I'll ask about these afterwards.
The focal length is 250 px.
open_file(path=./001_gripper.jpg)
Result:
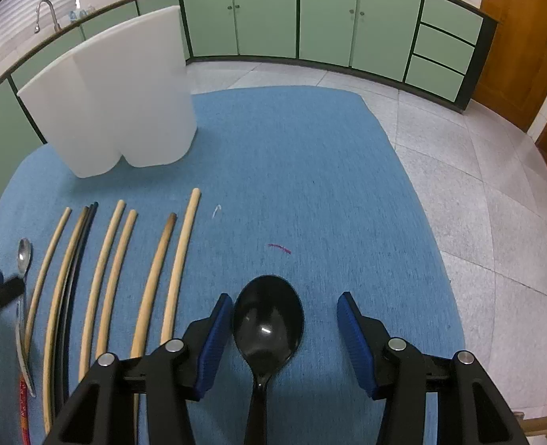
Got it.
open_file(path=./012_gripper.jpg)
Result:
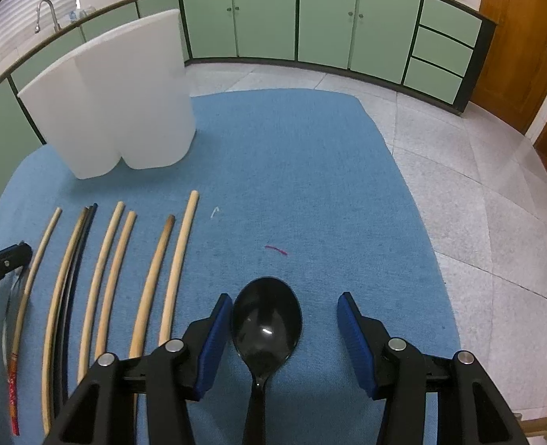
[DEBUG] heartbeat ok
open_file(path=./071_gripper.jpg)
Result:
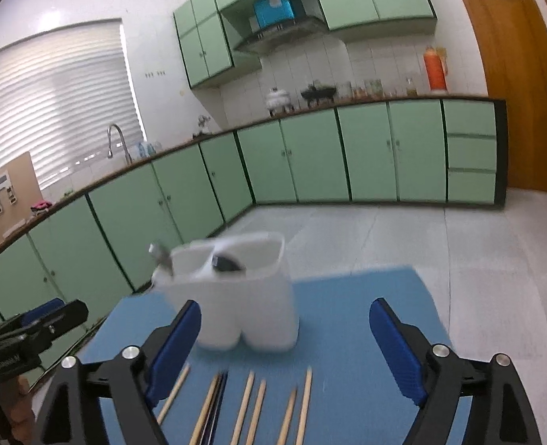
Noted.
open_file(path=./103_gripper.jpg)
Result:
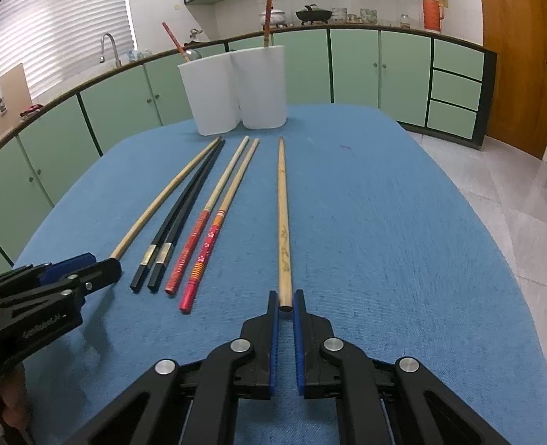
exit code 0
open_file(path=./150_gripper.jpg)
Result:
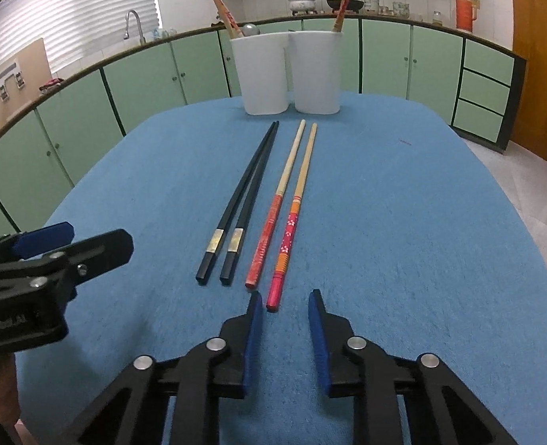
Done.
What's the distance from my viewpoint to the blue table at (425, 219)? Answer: 15.7 cm
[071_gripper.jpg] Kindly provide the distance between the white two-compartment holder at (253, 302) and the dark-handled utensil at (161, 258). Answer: 12.4 cm
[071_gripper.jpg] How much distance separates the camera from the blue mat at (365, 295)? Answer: 31.5 cm
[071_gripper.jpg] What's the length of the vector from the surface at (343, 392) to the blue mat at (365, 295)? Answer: 15.1 cm
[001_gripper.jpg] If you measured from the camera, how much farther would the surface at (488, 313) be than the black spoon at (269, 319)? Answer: 42.9 cm
